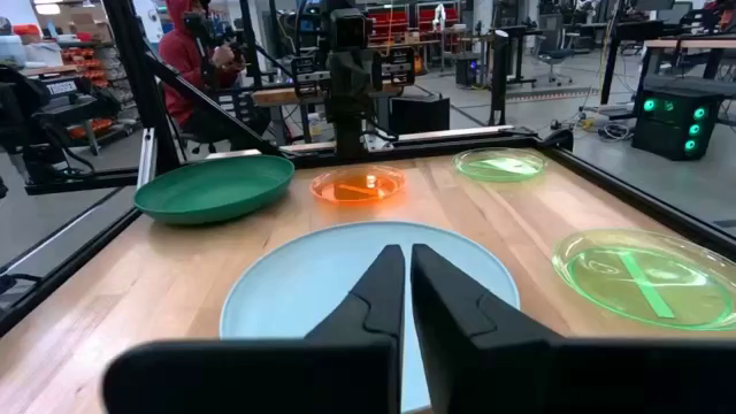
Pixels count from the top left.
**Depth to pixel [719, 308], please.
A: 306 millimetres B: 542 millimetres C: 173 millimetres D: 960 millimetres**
A

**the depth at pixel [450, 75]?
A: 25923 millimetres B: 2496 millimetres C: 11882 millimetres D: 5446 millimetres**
D

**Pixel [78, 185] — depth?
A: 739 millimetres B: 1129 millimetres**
A

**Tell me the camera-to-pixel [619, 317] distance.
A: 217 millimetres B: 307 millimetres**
B

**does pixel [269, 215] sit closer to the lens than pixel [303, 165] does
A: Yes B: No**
A

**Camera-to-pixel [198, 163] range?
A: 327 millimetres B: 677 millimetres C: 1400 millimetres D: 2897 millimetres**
B

